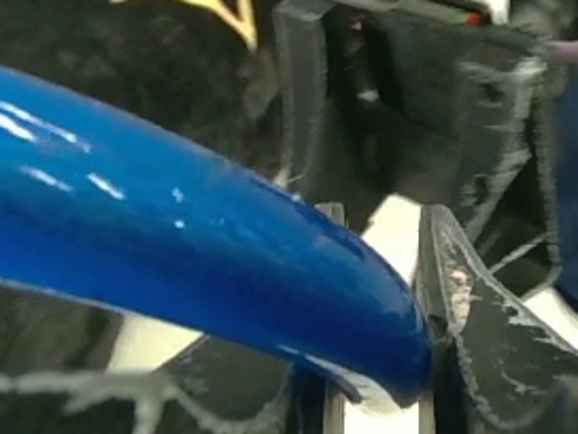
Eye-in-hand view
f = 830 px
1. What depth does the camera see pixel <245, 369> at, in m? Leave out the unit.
0.080
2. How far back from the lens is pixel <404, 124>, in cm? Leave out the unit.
30.6
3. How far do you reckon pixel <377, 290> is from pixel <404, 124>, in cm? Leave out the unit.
23.5
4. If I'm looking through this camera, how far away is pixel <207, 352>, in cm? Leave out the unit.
8.7
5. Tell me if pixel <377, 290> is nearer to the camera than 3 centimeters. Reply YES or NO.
NO.
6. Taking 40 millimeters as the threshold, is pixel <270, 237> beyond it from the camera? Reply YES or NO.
YES.
